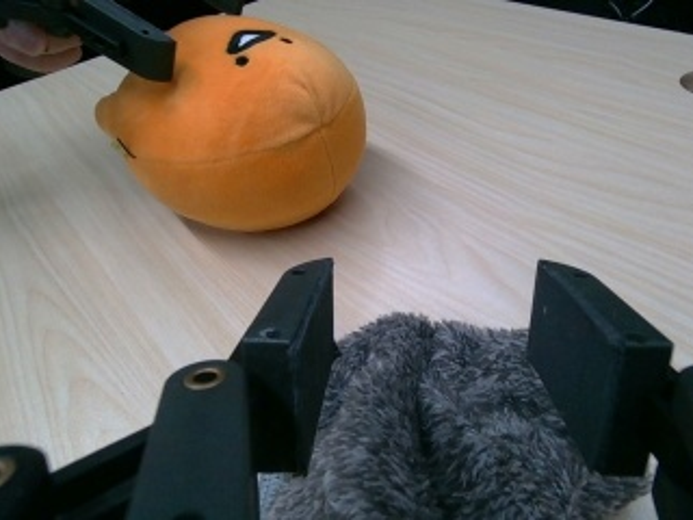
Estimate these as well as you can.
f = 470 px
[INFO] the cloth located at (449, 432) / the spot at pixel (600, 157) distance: 23.7 cm.
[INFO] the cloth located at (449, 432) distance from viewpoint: 12.8 cm.
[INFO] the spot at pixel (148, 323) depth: 24.8 cm.
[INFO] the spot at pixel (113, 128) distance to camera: 25.3 cm.
